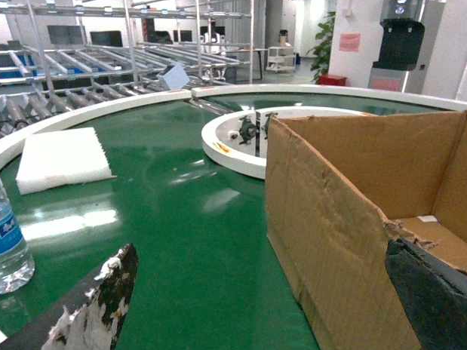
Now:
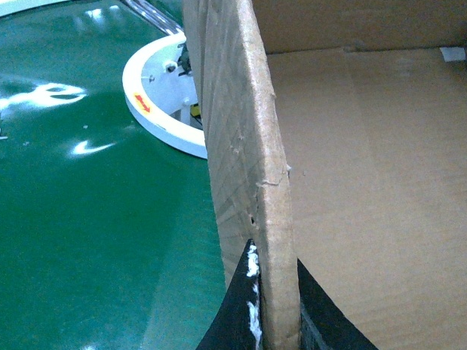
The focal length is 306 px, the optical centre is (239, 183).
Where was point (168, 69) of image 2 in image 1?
[232, 137]
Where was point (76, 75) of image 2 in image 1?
[162, 141]
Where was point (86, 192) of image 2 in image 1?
[184, 206]
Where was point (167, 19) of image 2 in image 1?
[226, 108]
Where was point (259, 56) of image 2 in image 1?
moved
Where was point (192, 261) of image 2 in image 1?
hidden
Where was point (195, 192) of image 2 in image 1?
hidden
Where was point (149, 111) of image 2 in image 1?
[227, 151]
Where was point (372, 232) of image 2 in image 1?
out of view
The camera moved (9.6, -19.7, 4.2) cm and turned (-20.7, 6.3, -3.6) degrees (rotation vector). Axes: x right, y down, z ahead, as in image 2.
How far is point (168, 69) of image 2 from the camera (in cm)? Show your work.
Match in image 1: (232, 137)
Lens distortion: small
Corrected for the turn = (232, 137) rotated by (20.7, -6.3, 3.6) degrees = (202, 9)
Shift in y = 9 - 69 = -60 px
Pixels from centre = 9 - 183 = -174 px
Depth = (focal length * move down - pixels from centre * move ahead) / shift = (306 * (-19.7) - (-174) * 4.2) / (-60) = (-6028.2 - (-730.8)) / (-60) = -5297.4 / (-60) = 88.3 cm
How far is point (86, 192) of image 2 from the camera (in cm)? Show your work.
Match in image 1: (184, 206)
Lens distortion: small
Corrected for the turn = (184, 206) rotated by (20.7, -6.3, 3.6) degrees = (147, 87)
Shift in y = 87 - 192 = -105 px
Pixels from centre = 87 - 183 = -96 px
Depth = (focal length * move down - pixels from centre * move ahead) / shift = (306 * (-19.7) - (-96) * 4.2) / (-105) = (-6028.2 - (-403.2)) / (-105) = -5625 / (-105) = 53.6 cm
